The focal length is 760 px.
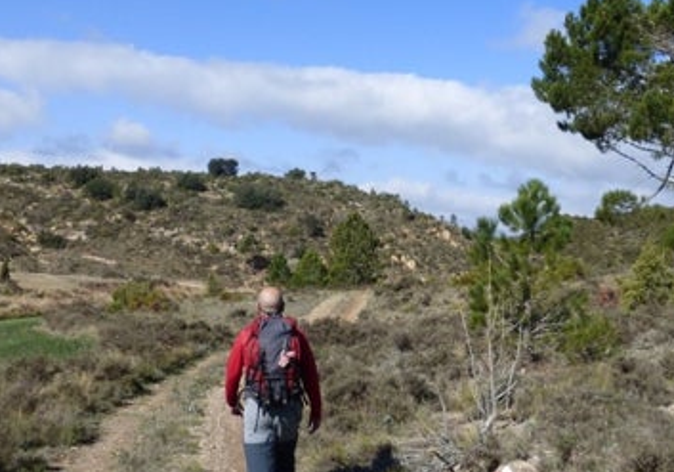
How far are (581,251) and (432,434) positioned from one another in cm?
4945

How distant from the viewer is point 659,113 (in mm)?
20669

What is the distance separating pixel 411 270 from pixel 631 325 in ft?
192

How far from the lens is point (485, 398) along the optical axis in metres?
12.4

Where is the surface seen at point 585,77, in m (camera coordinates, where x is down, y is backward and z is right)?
(-5.04, -23.35, 7.89)

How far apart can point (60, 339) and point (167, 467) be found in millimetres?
17159

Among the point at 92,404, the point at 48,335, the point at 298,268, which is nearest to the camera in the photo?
the point at 92,404

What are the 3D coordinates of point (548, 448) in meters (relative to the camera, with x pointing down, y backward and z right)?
(2.68, -9.52, 2.69)

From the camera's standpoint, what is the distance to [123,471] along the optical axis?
1102 centimetres

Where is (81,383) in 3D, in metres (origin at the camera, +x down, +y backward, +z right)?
(2.93, -16.23, -5.05)

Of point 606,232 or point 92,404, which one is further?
point 606,232

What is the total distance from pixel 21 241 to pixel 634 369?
7184cm

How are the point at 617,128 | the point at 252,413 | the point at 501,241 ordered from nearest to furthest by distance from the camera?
the point at 252,413
the point at 501,241
the point at 617,128

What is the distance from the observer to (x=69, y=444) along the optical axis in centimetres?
1261

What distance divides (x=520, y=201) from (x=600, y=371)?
3867mm

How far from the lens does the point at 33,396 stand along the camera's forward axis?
15.1 meters

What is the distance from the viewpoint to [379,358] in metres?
19.5

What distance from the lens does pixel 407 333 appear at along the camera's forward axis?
76.1 feet

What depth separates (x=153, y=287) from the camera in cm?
4772

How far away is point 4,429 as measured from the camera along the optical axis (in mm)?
11883

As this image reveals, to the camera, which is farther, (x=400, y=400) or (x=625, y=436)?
(x=400, y=400)

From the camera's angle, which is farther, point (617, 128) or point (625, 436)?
point (617, 128)

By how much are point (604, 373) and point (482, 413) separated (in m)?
3.92
